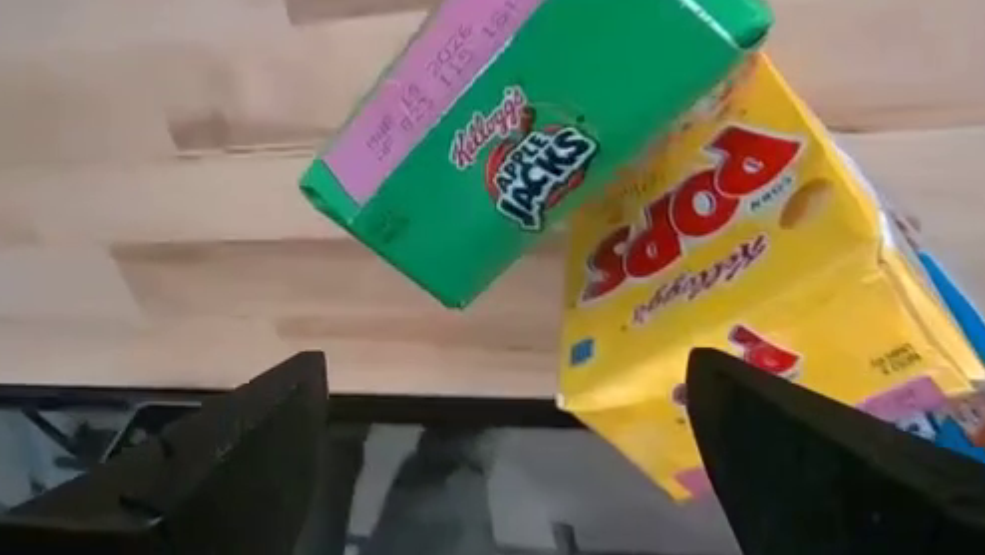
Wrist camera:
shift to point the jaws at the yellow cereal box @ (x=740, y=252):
50 mm right, then 11 mm up
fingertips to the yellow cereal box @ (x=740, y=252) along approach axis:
31 mm
